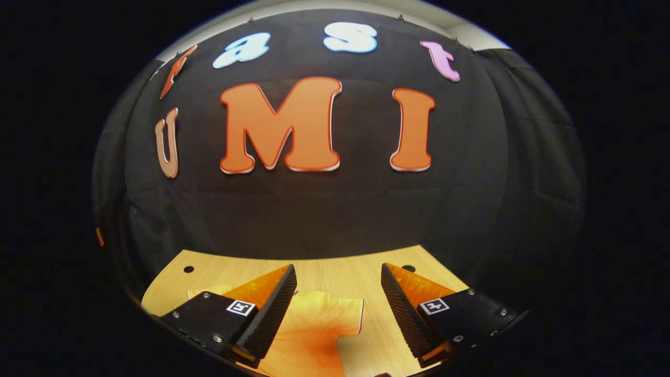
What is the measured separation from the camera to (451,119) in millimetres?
457

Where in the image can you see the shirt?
(314,330)

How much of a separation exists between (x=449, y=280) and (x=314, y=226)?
0.503m

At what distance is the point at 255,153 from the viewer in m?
0.411

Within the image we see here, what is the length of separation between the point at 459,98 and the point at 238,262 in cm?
114.9

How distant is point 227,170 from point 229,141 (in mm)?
98

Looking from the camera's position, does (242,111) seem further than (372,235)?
No

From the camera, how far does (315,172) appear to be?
0.458 m

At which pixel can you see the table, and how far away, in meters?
(335, 267), 0.531 meters

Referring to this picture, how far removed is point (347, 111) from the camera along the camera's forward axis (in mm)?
410

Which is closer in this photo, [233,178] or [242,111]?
[242,111]

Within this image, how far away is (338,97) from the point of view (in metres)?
0.394

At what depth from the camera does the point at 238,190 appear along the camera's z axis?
0.446 meters

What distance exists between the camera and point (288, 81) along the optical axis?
1.172ft

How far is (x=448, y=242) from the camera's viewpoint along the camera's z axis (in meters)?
0.649

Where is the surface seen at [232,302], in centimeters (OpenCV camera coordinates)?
(-5.8, 6.9, 6.0)

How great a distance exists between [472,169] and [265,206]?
32.14 inches

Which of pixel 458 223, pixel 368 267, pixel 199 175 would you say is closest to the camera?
pixel 199 175

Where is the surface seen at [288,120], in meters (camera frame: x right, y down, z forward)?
(-0.125, -0.219, 0.394)
